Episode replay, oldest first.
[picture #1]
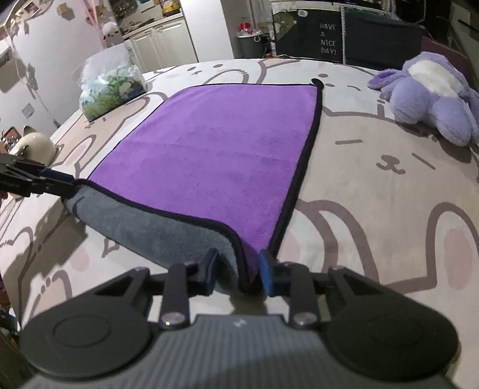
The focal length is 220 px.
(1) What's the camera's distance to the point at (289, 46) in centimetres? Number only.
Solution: 164.0
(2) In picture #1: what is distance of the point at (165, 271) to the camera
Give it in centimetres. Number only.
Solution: 18.3
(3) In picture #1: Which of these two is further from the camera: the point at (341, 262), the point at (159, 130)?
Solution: point at (159, 130)
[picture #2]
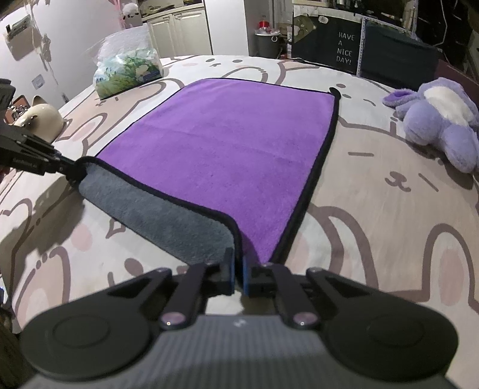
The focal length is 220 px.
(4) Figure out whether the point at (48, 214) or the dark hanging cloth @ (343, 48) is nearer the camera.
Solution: point at (48, 214)
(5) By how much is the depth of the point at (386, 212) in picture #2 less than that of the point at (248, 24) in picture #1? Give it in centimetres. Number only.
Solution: 152.5
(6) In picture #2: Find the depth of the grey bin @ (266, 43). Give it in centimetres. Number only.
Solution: 172.4
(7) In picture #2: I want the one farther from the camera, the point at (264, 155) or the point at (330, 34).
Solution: point at (330, 34)
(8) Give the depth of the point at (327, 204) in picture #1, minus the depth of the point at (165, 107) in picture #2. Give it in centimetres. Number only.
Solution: -15.4
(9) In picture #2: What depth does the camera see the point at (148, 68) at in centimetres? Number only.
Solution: 44.0
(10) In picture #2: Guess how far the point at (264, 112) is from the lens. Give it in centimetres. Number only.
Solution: 30.4
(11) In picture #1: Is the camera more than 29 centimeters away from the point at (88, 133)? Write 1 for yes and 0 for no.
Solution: 1
